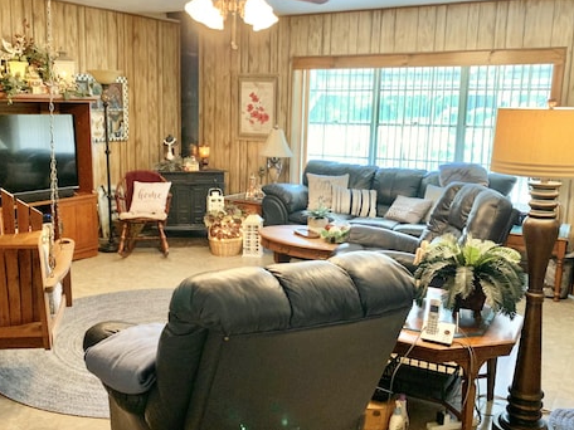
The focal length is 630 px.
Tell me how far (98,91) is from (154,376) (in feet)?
17.3

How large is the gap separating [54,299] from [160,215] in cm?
314

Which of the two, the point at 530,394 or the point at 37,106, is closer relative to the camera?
the point at 530,394

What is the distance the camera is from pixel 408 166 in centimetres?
686

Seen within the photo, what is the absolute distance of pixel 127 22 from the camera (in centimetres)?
704

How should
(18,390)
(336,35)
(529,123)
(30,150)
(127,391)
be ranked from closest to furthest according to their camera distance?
(127,391), (529,123), (18,390), (30,150), (336,35)

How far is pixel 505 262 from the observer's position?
9.48 ft

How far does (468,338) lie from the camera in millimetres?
2827

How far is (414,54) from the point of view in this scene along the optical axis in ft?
21.4

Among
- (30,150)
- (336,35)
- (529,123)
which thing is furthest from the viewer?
(336,35)

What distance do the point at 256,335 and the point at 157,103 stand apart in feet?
20.3

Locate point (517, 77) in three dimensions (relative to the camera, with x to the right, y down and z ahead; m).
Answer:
(2.20, -1.32, 6.16)

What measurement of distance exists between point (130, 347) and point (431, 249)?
4.80ft

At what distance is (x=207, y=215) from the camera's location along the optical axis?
6.57 metres

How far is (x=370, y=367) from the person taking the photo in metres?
2.20

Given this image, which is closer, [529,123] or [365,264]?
[365,264]

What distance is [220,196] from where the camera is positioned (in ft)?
22.4

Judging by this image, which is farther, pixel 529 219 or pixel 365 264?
pixel 529 219

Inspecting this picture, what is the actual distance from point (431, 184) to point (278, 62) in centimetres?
239

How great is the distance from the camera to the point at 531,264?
301 cm

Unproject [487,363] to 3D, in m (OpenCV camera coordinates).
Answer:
(1.05, 0.78, 3.36)

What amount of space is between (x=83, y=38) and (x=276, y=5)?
2058 mm

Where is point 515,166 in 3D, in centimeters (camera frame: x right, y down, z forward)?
(98, -21, 277)
